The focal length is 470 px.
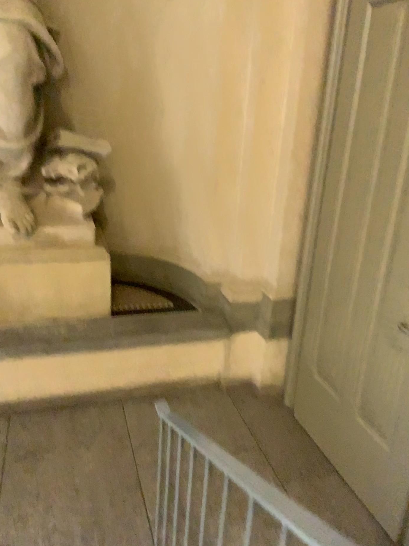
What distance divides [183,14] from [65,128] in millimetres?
1234

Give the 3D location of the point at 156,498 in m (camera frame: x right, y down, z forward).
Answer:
(-0.21, 0.99, 2.10)

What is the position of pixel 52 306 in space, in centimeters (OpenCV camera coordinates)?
(-101, 22, 315)

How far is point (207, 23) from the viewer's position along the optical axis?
3114mm

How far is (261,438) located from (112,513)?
3.38 feet

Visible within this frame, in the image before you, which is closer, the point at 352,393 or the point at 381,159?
the point at 381,159

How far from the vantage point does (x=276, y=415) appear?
10.5ft

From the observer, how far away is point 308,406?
9.83 ft

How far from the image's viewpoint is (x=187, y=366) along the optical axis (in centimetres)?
337

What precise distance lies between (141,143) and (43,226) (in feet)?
3.38

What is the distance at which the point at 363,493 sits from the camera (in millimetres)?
2453

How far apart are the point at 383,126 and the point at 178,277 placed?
6.56 feet

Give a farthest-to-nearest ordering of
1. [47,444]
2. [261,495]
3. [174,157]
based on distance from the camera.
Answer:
[174,157] > [47,444] > [261,495]

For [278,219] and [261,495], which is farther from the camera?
[278,219]

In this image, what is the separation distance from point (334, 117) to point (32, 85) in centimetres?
173

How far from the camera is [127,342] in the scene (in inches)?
122

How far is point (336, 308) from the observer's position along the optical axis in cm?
263

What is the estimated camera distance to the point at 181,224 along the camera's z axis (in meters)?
3.67

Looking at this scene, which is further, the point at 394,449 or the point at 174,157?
the point at 174,157

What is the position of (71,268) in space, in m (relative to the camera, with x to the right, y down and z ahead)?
(-0.86, -0.03, 3.10)

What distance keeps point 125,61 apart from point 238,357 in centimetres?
235

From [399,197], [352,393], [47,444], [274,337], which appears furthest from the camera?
[274,337]

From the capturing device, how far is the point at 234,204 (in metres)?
3.23
